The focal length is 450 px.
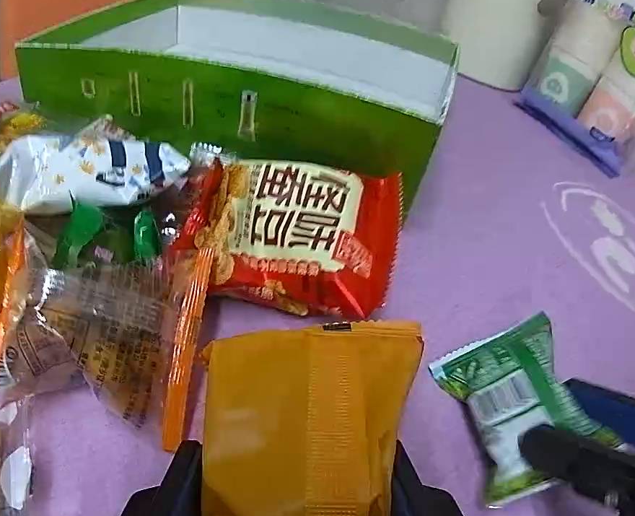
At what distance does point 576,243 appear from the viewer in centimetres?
28.0

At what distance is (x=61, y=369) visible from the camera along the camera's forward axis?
12.9cm

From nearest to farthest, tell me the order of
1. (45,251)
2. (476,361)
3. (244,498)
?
(244,498) → (45,251) → (476,361)

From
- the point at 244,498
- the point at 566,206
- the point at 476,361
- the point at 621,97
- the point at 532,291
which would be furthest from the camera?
the point at 621,97

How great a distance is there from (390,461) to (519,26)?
0.520 m

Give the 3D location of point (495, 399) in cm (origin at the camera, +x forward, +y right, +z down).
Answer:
(15.3, 6.8, 5.1)

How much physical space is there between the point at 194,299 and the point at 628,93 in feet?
1.510

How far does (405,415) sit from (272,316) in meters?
0.068

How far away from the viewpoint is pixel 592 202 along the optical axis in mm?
336

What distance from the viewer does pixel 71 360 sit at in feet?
0.421

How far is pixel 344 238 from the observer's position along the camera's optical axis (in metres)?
0.180

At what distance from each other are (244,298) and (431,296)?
3.60 inches

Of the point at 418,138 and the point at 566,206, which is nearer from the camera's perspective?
the point at 418,138

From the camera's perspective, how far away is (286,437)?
0.098 m

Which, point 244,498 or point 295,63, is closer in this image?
point 244,498

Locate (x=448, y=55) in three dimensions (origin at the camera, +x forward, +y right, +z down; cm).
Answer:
(35.2, 11.4, -18.1)

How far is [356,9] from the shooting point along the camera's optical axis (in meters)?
0.772

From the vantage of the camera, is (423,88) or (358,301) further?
(423,88)

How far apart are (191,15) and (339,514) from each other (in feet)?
1.498

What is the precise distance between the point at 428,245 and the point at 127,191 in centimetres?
15.6

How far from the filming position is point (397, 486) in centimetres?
9.1

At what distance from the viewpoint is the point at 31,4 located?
47.6 centimetres

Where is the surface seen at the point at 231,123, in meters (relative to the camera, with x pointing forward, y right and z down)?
(0.230, -0.045, -0.074)
